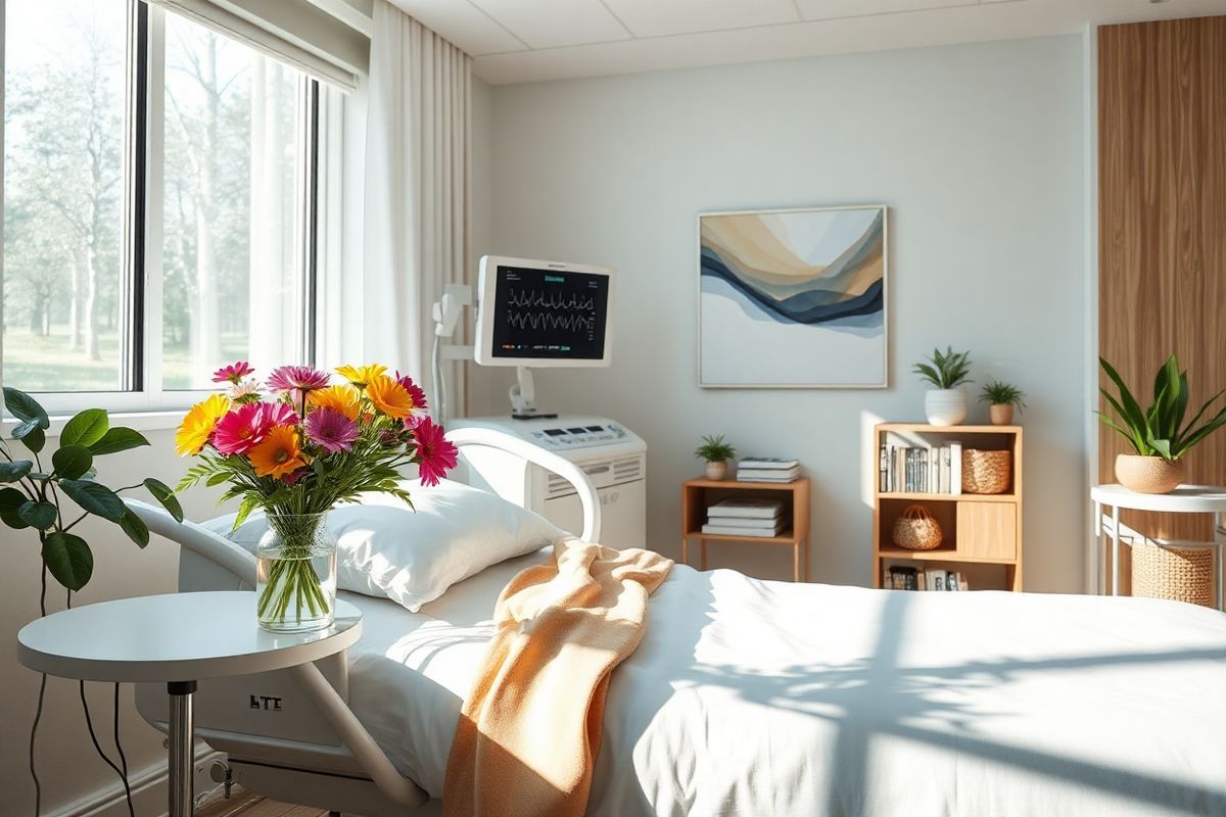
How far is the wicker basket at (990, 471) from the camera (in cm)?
354.3
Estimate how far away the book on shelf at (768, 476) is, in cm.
377.7
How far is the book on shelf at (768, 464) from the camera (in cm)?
380.9
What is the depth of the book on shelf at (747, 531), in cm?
373.2
